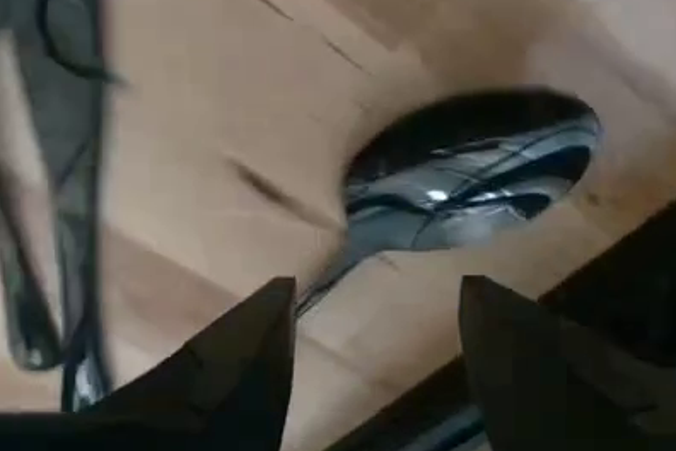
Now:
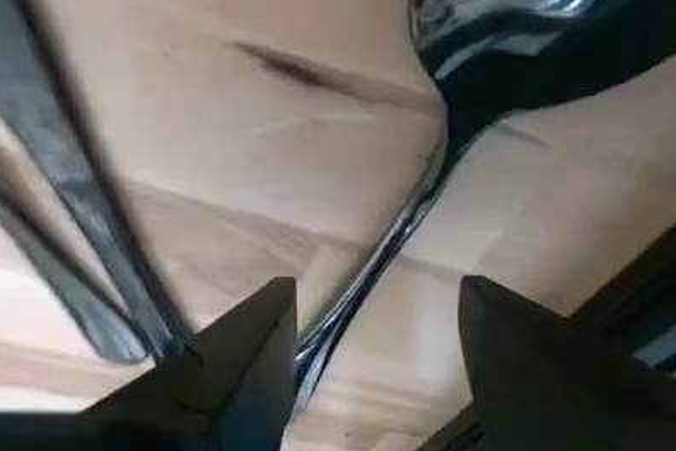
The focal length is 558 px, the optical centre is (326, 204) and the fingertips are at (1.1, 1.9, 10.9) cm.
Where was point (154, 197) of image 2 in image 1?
[123, 242]
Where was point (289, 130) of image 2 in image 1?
[245, 220]
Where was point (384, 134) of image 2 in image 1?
[307, 242]
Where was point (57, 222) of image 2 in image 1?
[38, 242]
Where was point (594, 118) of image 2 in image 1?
[433, 265]
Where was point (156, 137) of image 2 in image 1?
[147, 200]
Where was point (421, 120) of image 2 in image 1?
[332, 240]
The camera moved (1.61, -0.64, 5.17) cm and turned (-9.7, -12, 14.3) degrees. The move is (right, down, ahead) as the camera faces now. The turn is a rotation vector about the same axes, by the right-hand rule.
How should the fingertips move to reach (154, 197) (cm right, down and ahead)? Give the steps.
In image 1: (123, 242)
Lens distortion: small
Without the rotation = (123, 242) rotated by (9.7, 12, -14.3) degrees = (250, 181)
Parallax in x = 250 - 154 = 96 px
Pixels from centre = 250 - 326 = -76 px
Depth = (focal length * move right - pixels from centre * move ahead) / parallax = (558 * 1.61 - (-76) * 5.17) / 96 = (898.38 - (-392.92)) / 96 = 1291.3 / 96 = 13.5 cm
Right of the camera = (x - centre x) * depth / focal length = (154 - 326) * 13.5 / 558 = -4.2 cm
Down from the camera = (y - centre y) * depth / focal length = (197 - 204) * 13.5 / 558 = -0.2 cm
Offset = (right, down, depth) - fingertips = (-4.2, -0.2, 13.5) - (1.1, 1.9, 10.9) = (-5.3, -2.1, 2.6) cm
Would the fingertips close on that exact spot? no
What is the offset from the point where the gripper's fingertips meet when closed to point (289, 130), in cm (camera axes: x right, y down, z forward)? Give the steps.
In image 1: (245, 220)
Lens distortion: small
Without the rotation = (245, 220) rotated by (9.7, 12, -14.3) degrees = (356, 131)
Parallax in x = 356 - 289 = 67 px
Pixels from centre = 356 - 326 = 30 px
Depth = (focal length * move right - pixels from centre * move ahead) / parallax = (558 * 1.61 - 30 * 5.17) / 67 = (898.38 - 155.1) / 67 = 743.28 / 67 = 11.1 cm
Right of the camera = (x - centre x) * depth / focal length = (289 - 326) * 11.1 / 558 = -0.7 cm
Down from the camera = (y - centre y) * depth / focal length = (130 - 204) * 11.1 / 558 = -1.5 cm
Offset = (right, down, depth) - fingertips = (-0.7, -1.5, 11.1) - (1.1, 1.9, 10.9) = (-1.8, -3.4, 0.2) cm
Would the fingertips close on that exact spot? no
